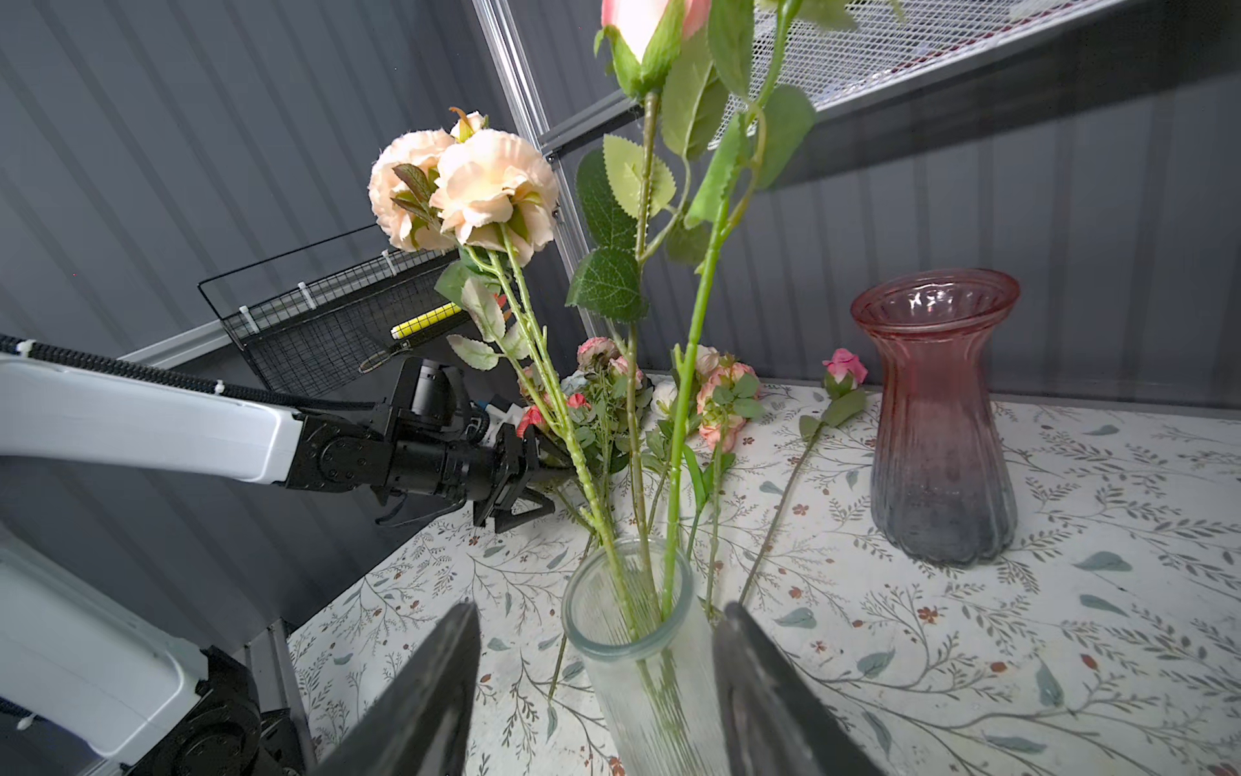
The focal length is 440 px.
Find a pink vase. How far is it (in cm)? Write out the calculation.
Position in the image: (941, 489)
Edge pixels: (932, 561), (935, 271)
Size in the image = √((935 - 932)² + (561 - 271)²) = 290 px
Real size ≈ 22.3 cm
Distance from the camera = focal length × real size / size in the image = 440 × 22.3 / 290 = 33.8 cm
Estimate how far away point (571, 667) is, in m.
0.41
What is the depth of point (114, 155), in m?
0.51
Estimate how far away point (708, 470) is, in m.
0.54
